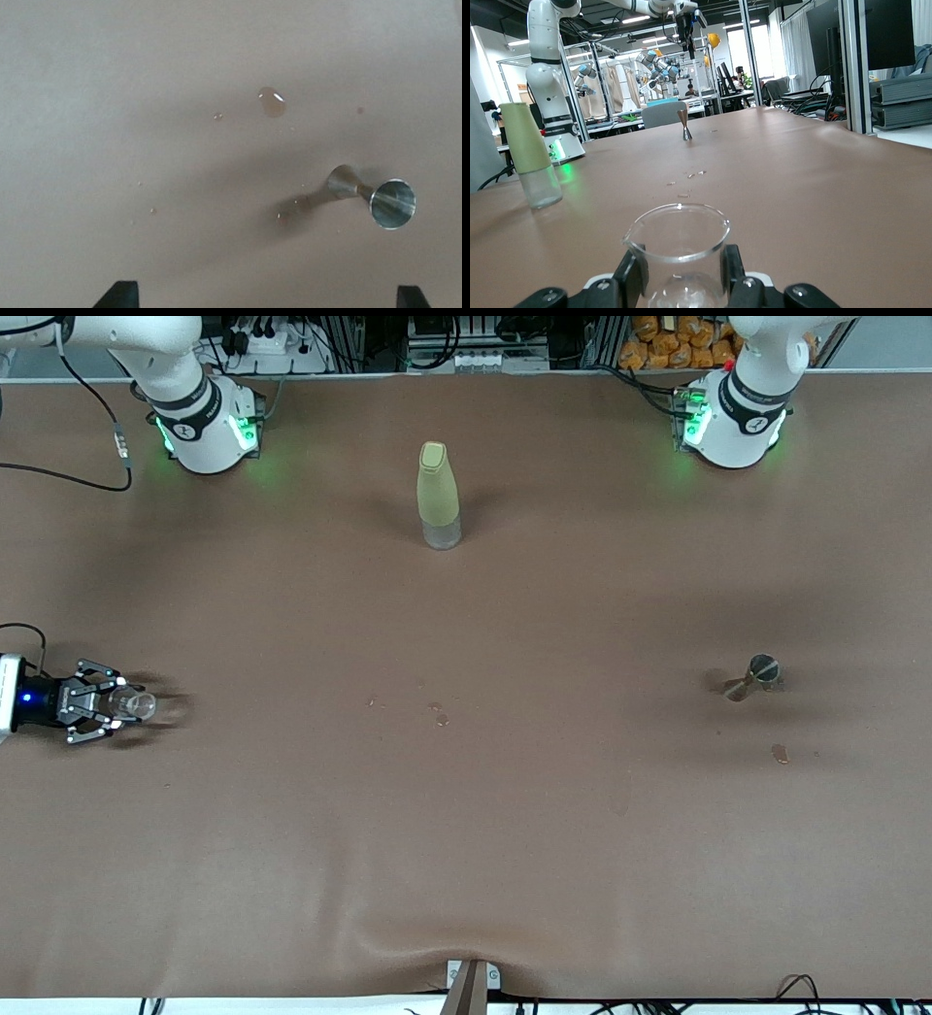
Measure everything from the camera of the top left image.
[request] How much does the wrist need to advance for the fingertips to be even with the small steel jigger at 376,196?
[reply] 26.1cm
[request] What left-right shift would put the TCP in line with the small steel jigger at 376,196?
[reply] right: 8.9cm
